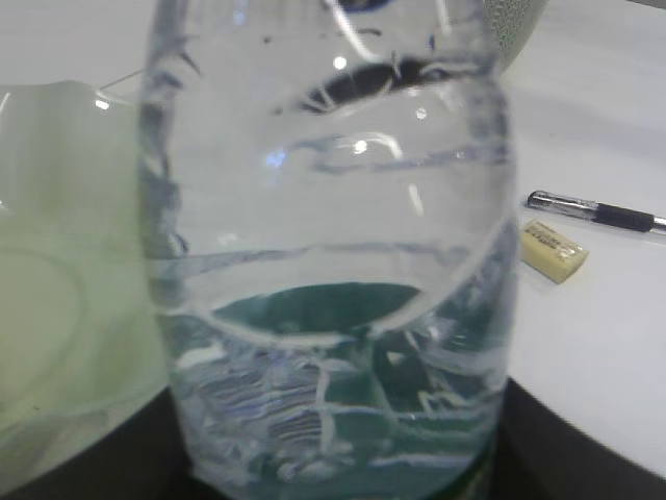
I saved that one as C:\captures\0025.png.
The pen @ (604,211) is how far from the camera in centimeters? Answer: 30.0
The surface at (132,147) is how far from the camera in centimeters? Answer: 25.1
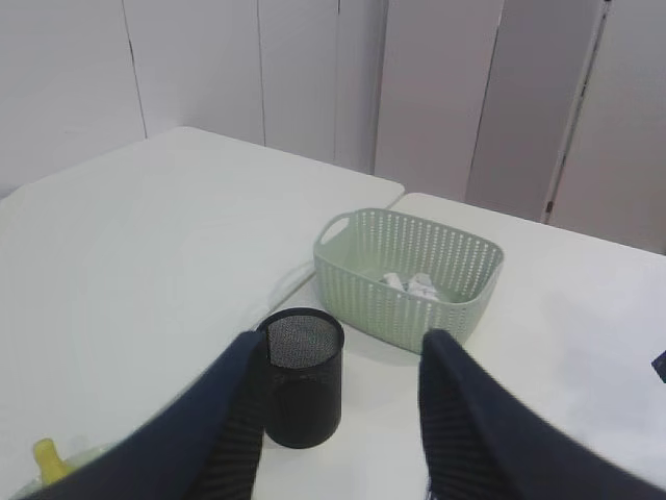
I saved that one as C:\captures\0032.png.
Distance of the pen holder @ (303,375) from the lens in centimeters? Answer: 43.8
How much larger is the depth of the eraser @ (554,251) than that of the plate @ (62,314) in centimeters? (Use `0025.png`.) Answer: 4.3
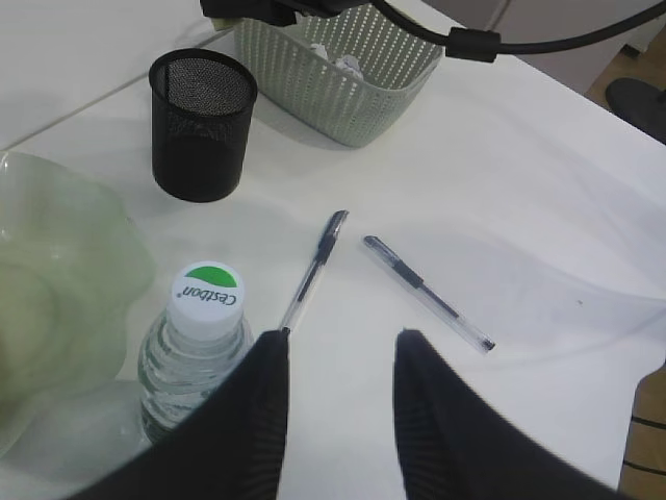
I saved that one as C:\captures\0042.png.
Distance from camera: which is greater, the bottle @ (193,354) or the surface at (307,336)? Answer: surface at (307,336)
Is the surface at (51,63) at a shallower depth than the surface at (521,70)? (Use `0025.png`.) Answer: Yes
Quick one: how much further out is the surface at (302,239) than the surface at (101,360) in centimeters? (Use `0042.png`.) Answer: 14.2
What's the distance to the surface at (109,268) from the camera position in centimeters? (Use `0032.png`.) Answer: 73.3
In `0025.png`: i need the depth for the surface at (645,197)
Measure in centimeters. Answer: 32.5
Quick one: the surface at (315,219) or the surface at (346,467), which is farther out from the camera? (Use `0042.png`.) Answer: surface at (315,219)
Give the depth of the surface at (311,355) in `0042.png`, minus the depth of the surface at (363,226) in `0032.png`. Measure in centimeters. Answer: -29.5
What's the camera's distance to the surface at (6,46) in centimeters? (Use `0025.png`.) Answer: 40.7
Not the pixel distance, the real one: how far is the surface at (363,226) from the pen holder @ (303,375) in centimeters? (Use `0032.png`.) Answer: 30.4
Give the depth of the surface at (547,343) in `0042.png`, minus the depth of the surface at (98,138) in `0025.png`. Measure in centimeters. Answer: 23.2
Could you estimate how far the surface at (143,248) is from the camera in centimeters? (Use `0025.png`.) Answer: 24.6
